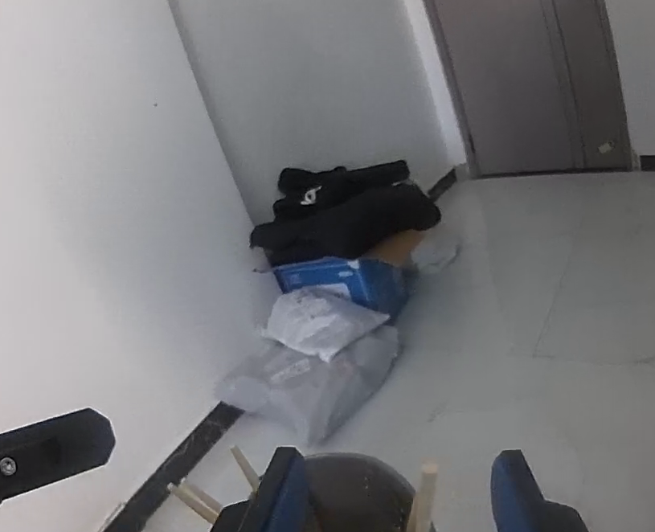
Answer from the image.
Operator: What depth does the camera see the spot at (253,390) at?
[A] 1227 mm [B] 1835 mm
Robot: A
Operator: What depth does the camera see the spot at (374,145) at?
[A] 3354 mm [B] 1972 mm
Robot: B
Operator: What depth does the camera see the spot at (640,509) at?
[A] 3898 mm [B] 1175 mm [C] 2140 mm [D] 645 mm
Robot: D
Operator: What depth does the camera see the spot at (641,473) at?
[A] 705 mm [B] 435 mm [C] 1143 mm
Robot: A
